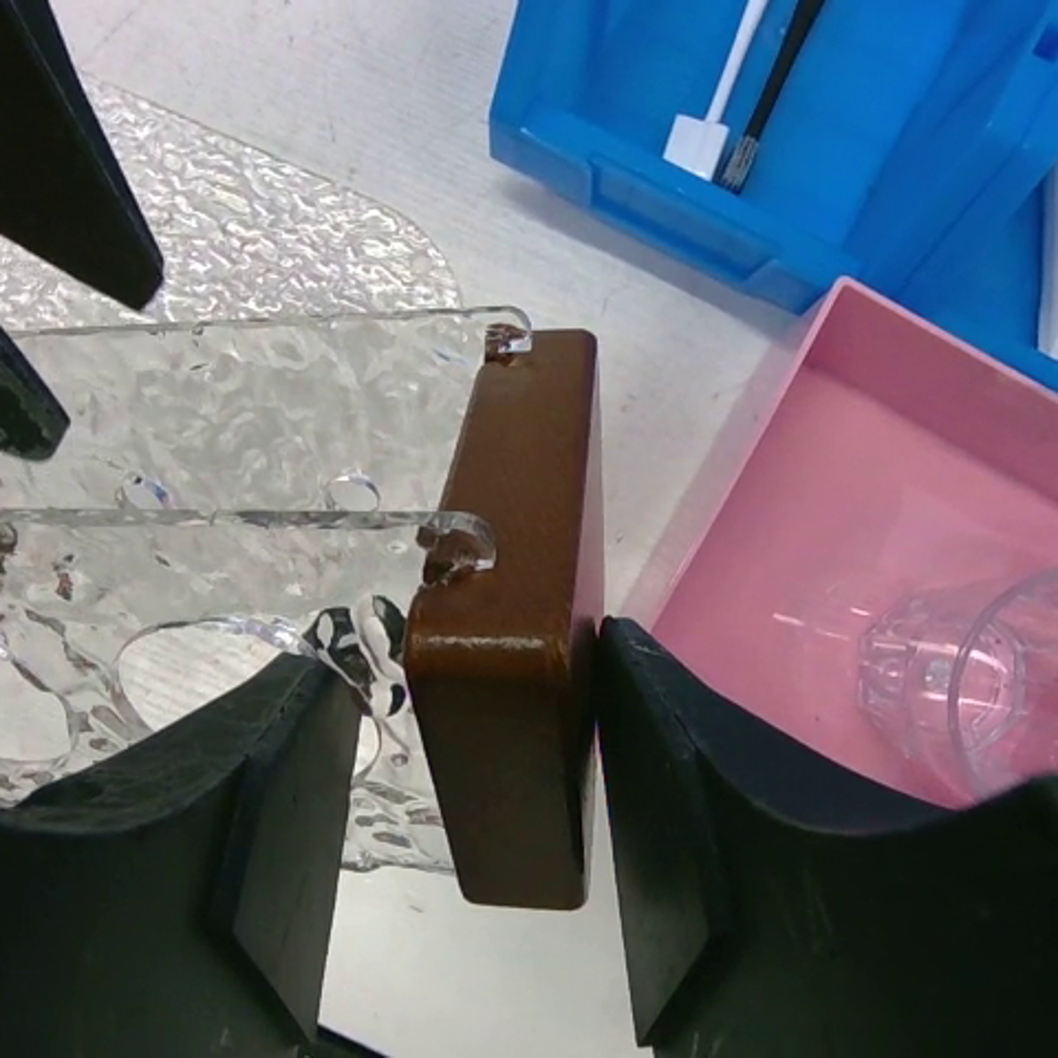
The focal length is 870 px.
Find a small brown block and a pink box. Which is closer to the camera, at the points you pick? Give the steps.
Small brown block: at (501, 640), depth ≈ 9.3 cm
Pink box: at (882, 461), depth ≈ 34.1 cm
Compare the depths: 9.3 < 34.1
Closer: small brown block
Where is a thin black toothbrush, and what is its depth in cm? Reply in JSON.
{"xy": [735, 170], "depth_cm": 33.4}
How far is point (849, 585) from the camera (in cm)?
33.8
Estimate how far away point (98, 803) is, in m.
0.069
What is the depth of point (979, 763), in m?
0.332
